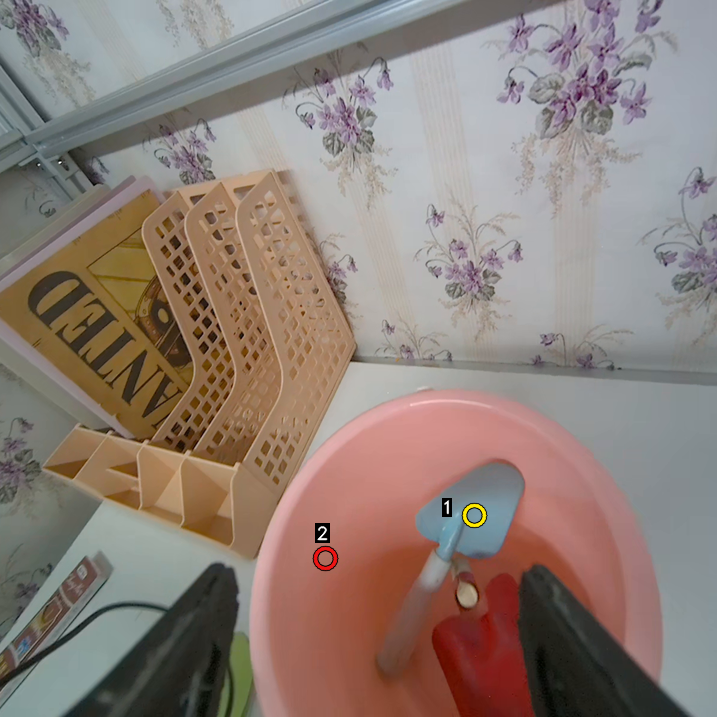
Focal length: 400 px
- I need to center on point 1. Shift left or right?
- right
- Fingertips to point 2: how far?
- 0.209 m
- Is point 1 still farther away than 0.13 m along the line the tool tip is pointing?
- yes
